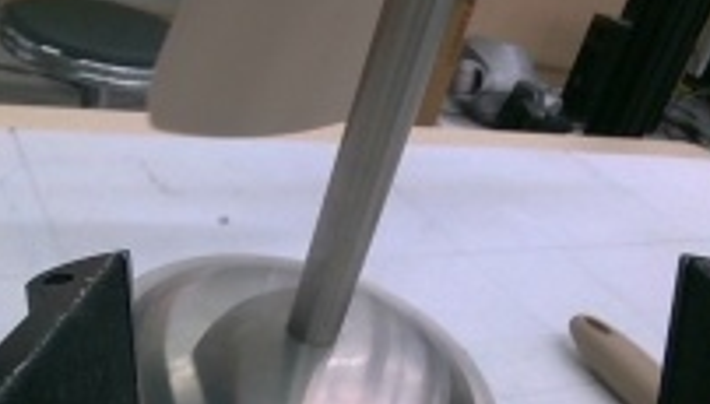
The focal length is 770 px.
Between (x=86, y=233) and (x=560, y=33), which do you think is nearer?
(x=86, y=233)

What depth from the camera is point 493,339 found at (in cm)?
33.1

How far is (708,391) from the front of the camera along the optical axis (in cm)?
9.4

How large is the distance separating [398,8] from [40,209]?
192 mm

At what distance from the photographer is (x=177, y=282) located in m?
0.294

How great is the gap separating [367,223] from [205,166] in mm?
182

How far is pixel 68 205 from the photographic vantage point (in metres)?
0.333

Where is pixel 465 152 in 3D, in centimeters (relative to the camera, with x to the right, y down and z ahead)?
(7.6, -3.3, 53.5)

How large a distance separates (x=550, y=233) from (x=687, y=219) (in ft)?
0.477

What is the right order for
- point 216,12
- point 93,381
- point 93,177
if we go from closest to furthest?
point 93,381
point 216,12
point 93,177

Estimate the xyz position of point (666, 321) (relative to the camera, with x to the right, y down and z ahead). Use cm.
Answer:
(15.9, 6.2, 39.2)

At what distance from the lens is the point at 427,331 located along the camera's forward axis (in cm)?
31.2

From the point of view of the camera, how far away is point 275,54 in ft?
0.764

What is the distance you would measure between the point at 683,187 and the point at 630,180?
0.056m

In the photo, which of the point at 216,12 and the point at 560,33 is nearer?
the point at 216,12

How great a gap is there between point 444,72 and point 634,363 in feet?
6.168

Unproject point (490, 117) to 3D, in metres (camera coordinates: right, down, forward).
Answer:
(0.452, -0.279, 2.620)

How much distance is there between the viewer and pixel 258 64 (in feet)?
0.764

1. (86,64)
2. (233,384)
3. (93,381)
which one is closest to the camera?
(93,381)

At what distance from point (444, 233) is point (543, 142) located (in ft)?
0.743

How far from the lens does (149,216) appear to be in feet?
1.129

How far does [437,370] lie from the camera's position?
0.942 feet

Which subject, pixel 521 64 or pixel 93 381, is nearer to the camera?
pixel 93 381
